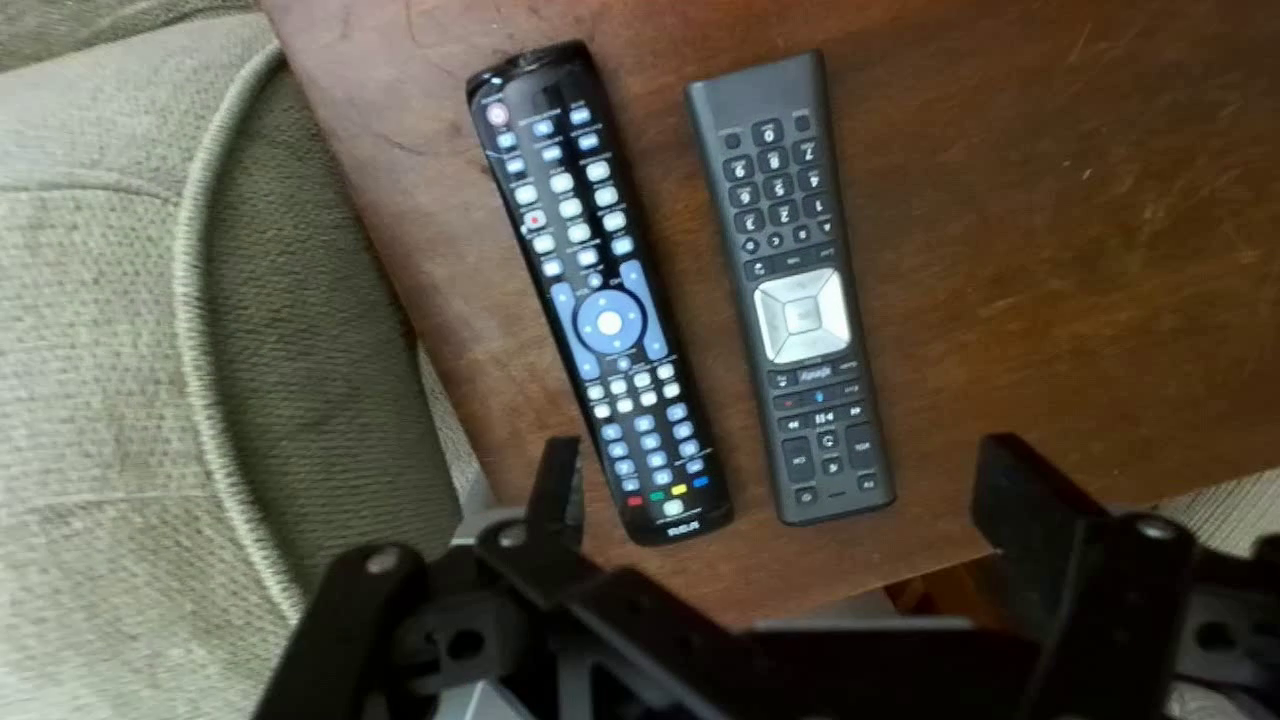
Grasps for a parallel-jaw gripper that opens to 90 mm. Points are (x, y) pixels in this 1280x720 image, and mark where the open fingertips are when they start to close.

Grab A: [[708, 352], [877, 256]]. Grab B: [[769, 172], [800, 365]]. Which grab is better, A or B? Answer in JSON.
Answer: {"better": "A", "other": "too_narrow"}

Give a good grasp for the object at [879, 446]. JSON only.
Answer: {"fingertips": [[711, 328], [877, 288]]}

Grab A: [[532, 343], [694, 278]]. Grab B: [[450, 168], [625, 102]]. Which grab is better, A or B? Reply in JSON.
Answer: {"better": "A", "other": "off_balance"}

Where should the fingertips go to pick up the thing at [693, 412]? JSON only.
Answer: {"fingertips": [[535, 339], [693, 290]]}

